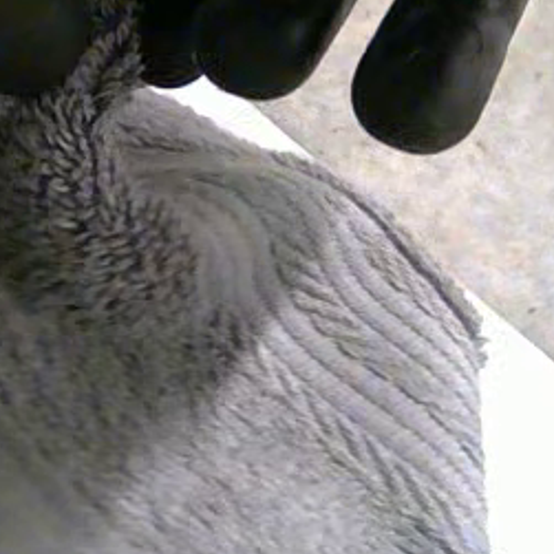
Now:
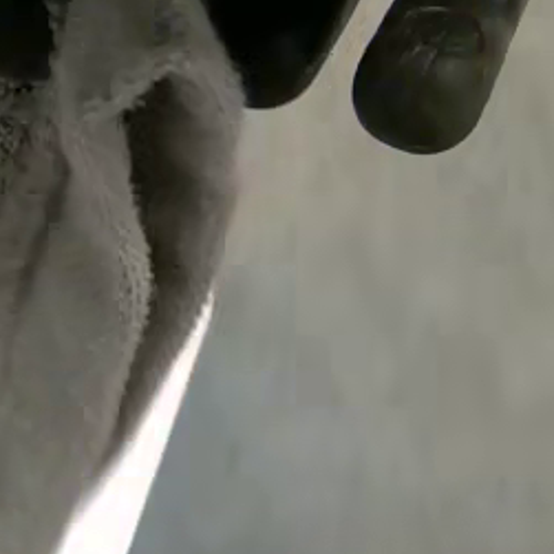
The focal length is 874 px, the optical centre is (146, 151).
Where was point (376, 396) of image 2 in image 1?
out of view
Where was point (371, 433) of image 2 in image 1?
out of view
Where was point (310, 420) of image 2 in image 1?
out of view
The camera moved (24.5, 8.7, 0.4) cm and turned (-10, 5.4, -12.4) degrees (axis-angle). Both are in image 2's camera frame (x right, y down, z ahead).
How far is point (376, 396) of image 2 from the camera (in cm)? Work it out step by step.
Same point in image 1: out of view, so can't triangulate
Depth by eye ≈ 64.2 cm
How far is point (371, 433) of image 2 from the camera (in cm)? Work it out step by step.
Same point in image 1: out of view, so can't triangulate
Depth by eye ≈ 65.0 cm
